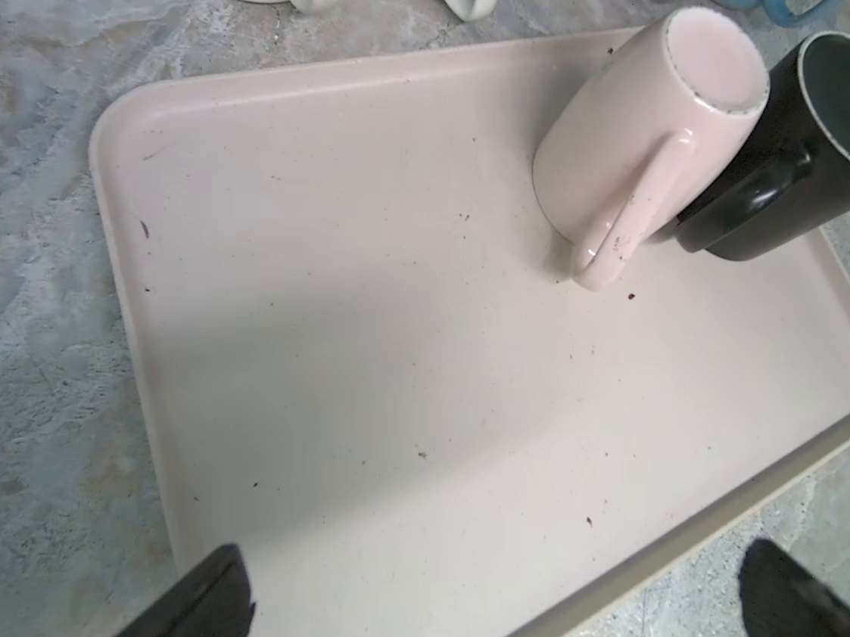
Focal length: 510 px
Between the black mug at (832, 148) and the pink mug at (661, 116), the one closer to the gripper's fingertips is the pink mug.
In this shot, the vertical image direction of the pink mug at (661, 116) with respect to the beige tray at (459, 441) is up.
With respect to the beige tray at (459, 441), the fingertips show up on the right side of the frame.
